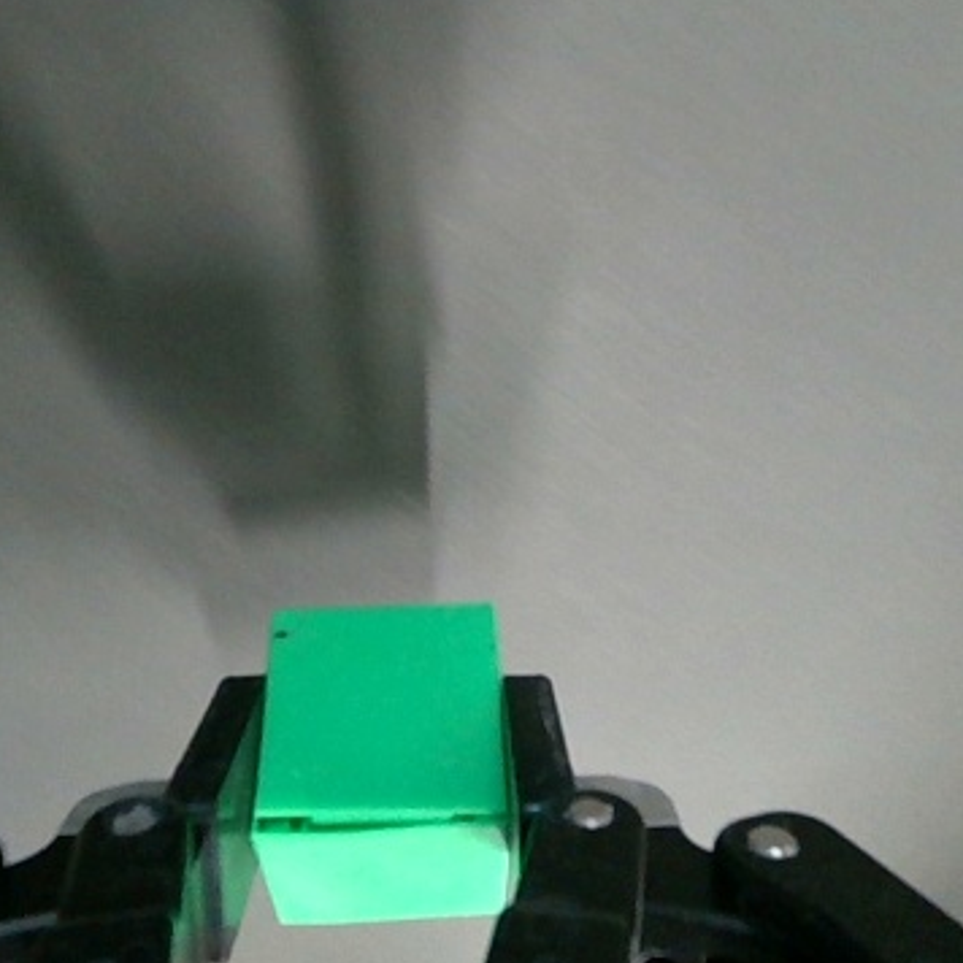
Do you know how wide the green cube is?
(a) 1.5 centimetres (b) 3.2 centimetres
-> (b) 3.2 centimetres
